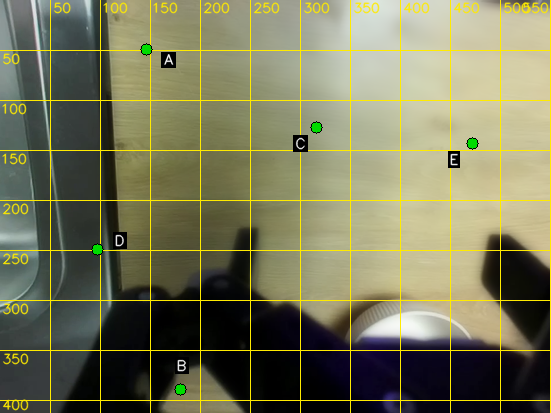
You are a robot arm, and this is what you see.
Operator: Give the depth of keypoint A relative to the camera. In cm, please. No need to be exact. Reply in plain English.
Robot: 38 cm or so.
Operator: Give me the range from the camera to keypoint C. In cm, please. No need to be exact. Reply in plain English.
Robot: 42 cm.
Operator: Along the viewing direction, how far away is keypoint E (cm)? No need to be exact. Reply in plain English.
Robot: Roughly 44 cm from the viewpoint.
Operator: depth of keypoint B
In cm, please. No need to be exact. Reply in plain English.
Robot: Maybe 52 cm.
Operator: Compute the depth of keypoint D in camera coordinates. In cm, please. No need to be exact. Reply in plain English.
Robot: Depth: 45 cm.
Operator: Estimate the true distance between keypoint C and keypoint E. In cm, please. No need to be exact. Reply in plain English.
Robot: ~17 cm
